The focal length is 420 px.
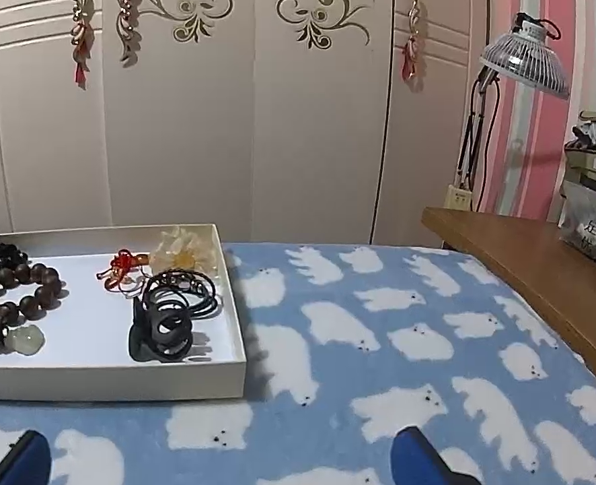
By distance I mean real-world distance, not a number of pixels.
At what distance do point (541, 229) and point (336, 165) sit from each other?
621 mm

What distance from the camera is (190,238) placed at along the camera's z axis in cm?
41.9

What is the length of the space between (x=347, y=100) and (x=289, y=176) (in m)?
0.29

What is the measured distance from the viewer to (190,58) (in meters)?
1.00

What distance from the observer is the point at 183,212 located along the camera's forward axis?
1158mm

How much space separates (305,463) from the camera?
8.94 inches

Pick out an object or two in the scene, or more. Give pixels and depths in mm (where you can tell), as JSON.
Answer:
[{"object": "wooden desk", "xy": [588, 304]}, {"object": "lamp", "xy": [520, 61], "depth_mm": 643}, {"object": "red cord knot", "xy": [124, 263]}, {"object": "pale green pendant", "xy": [26, 337], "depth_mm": 274}, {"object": "shallow white tray", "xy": [56, 382], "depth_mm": 225}, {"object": "brown bead bracelet", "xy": [23, 290]}]

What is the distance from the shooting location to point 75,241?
420 mm

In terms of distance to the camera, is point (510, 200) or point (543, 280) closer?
point (543, 280)

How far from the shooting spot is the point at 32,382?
220 mm

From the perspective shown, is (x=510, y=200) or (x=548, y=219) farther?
(x=510, y=200)

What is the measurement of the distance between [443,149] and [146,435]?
1.29m

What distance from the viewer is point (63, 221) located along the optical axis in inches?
41.49

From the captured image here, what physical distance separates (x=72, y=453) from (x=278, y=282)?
0.871ft

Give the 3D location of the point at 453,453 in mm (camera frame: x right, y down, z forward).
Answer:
(113, 136, 243)

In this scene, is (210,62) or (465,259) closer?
(465,259)

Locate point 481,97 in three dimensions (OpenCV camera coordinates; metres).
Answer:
(0.519, -0.410, 1.020)

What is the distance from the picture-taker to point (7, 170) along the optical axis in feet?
3.10
